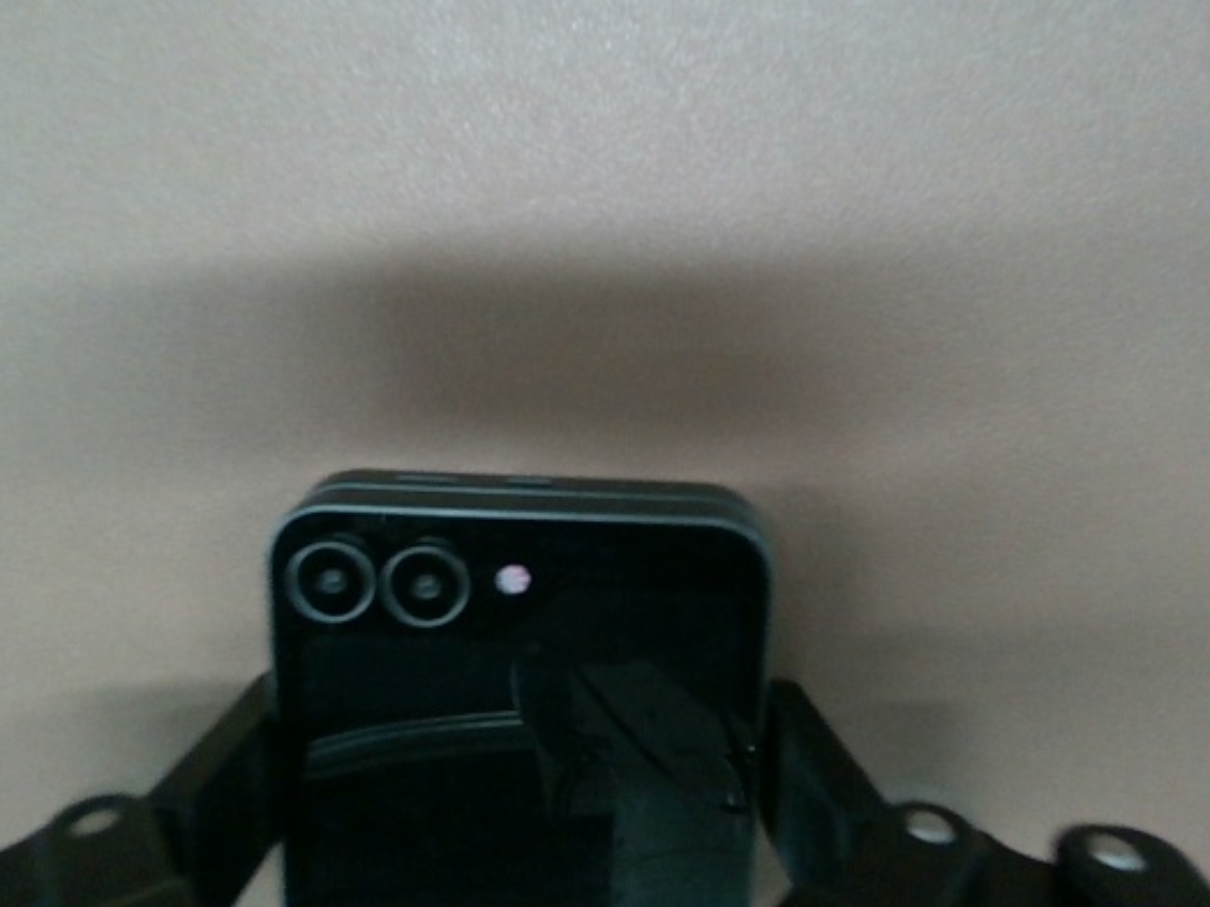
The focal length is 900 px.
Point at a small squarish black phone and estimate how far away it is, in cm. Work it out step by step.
Location: (520, 658)
Edges: (275, 688), (763, 688)
Apparent span = 763 - 275 = 488 px
Real span ~ 7.0 cm
Distance from the camera = focal length * real span / apparent span = 900 * 7.0 / 488 = 12.9 cm
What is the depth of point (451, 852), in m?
0.132
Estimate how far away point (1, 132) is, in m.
0.129
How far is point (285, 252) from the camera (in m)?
0.132
